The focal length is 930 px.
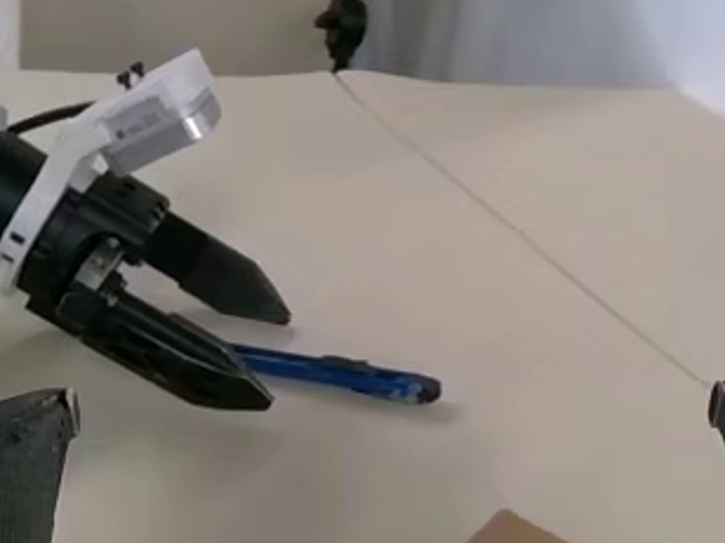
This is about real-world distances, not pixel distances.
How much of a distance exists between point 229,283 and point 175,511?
4.82 inches

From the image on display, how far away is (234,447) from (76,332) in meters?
0.073

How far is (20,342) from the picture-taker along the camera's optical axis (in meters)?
0.382

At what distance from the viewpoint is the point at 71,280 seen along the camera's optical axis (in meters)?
0.341

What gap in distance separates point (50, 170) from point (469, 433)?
0.629 feet

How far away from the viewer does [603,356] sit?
0.461 m

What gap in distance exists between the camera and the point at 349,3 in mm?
1074

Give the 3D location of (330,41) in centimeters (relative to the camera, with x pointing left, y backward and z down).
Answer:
(3.8, -109.0, -26.3)

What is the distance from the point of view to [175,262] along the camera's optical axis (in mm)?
394

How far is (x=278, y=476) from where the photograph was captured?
33.7 centimetres

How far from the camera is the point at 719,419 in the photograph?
0.106 m

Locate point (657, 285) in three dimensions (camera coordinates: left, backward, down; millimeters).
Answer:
(-169, -541, 8)

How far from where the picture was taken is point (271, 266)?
1.571 ft

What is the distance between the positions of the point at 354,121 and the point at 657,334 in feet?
0.971

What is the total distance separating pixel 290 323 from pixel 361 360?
0.177 feet

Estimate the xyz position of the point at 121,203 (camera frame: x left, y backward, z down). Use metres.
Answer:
(0.091, -0.352, -0.026)

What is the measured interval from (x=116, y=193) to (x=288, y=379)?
0.104 m

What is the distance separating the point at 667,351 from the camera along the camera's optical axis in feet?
1.565
